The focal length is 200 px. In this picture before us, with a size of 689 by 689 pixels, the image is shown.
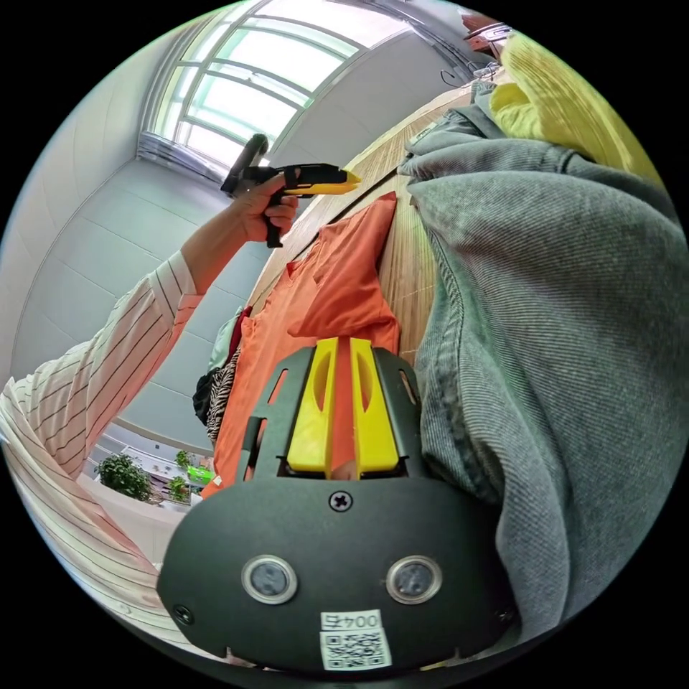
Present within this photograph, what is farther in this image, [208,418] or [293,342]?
[208,418]

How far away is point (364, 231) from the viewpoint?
0.270 m

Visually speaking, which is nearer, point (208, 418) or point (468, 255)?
point (468, 255)

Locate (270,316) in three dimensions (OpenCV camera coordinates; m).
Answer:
(-0.223, -0.093, 0.558)

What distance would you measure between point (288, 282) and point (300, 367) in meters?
0.537

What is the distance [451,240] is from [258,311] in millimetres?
854

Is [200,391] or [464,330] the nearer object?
[464,330]

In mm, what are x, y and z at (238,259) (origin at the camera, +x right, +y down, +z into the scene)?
(-1137, -939, 1818)

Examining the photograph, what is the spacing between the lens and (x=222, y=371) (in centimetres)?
83.7

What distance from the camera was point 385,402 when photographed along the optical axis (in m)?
0.080

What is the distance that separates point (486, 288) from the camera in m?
0.074

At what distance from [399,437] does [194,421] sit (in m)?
1.983

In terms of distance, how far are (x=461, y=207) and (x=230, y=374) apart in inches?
31.44

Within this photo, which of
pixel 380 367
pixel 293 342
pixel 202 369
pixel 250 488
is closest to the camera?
pixel 250 488

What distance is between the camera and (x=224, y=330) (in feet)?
3.487

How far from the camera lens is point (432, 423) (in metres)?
0.064

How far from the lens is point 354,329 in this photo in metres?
0.218

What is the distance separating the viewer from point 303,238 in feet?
2.352

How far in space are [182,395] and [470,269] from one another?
6.539 ft

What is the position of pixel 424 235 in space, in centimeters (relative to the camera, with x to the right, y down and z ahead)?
(9.4, -13.5, 20.8)

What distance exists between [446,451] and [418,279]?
0.177 meters

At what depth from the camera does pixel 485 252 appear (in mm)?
65

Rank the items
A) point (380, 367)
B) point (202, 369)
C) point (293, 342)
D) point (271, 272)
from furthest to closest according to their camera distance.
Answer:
point (202, 369)
point (271, 272)
point (293, 342)
point (380, 367)
